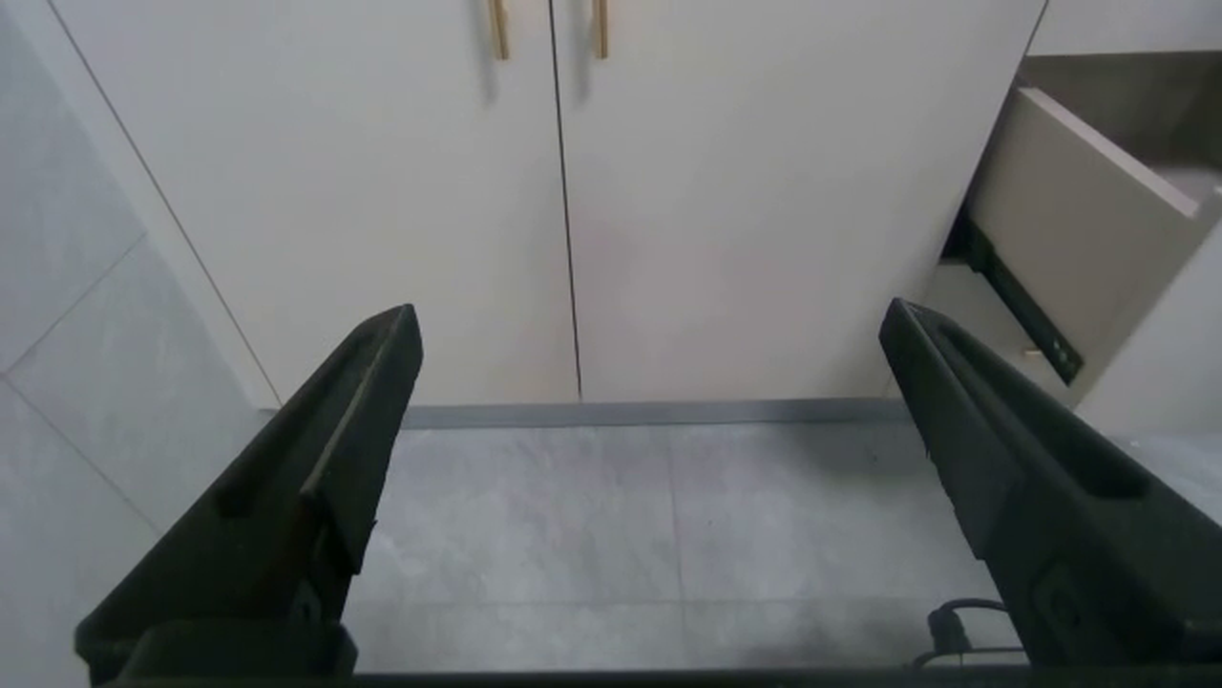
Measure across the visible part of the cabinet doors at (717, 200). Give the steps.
Actual size ≈ 41.2 cm
Endpoints: (568, 200), (959, 200)
Size in the image = 959 - 568 = 391 px
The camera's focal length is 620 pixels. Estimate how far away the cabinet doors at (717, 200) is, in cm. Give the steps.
Depth = focal length · actual size / size in the image = 620 · 41.2 / 391 = 65.3 cm
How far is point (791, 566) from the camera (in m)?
0.808
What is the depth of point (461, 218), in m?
0.645
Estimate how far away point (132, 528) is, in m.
0.605
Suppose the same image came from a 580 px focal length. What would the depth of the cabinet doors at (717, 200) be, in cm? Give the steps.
Depth = focal length · actual size / size in the image = 580 · 41.2 / 391 = 61.1 cm
